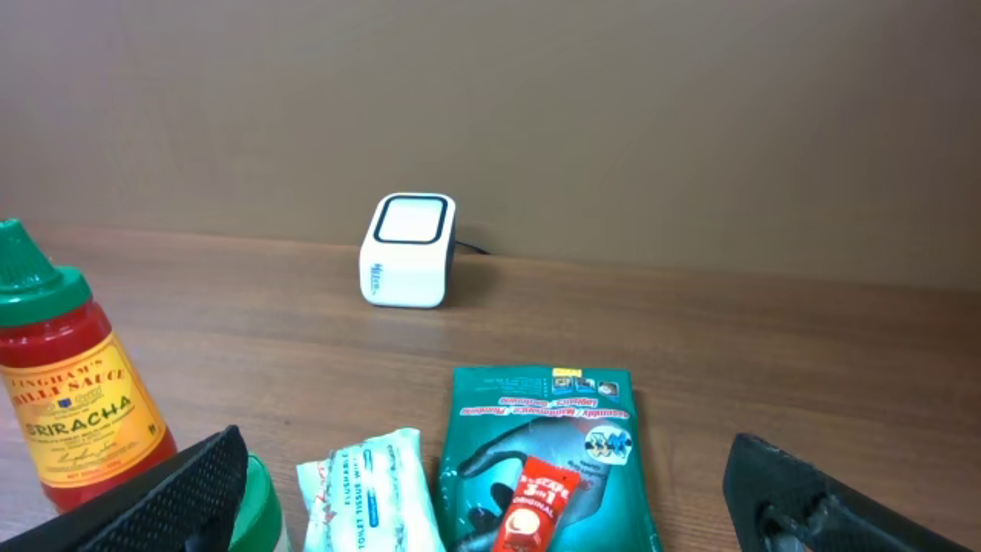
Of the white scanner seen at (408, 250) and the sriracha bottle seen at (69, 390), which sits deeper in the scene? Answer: That would be the white scanner.
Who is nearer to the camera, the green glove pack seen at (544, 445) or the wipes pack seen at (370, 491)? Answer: The wipes pack, it seems.
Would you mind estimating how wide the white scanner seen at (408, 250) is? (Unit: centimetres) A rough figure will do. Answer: About 9 centimetres across.
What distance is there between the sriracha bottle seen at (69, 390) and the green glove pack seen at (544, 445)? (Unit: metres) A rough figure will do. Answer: Roughly 0.26 metres in a straight line.
